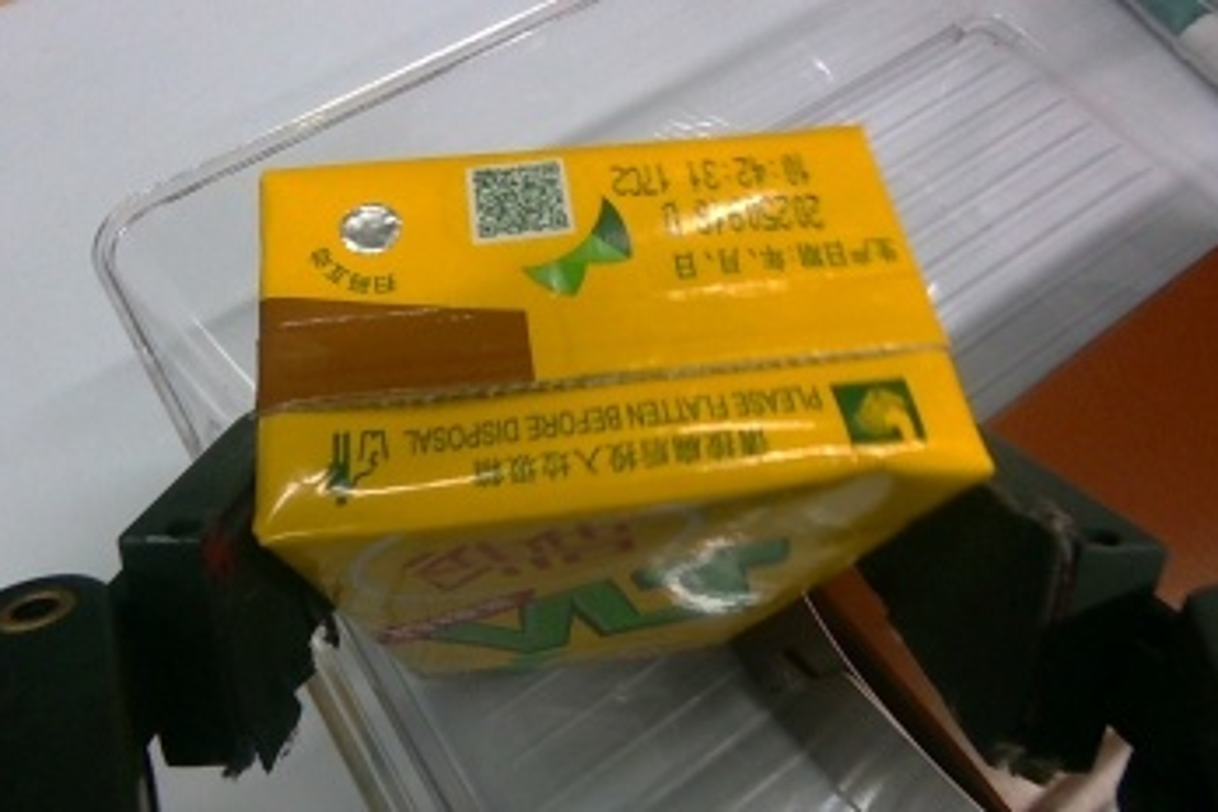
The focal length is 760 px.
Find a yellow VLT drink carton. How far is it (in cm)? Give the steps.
Pixel: (614, 411)
Endpoints: (260, 428), (954, 378)
Span in the image = √((954 - 260)² + (428 - 378)²) = 696 px
Actual span ≈ 5.9 cm
Depth = focal length · actual span / span in the image = 760 · 5.9 / 696 = 6.4 cm
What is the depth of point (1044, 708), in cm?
7.0
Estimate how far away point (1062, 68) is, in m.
0.234
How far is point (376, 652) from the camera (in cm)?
17.0
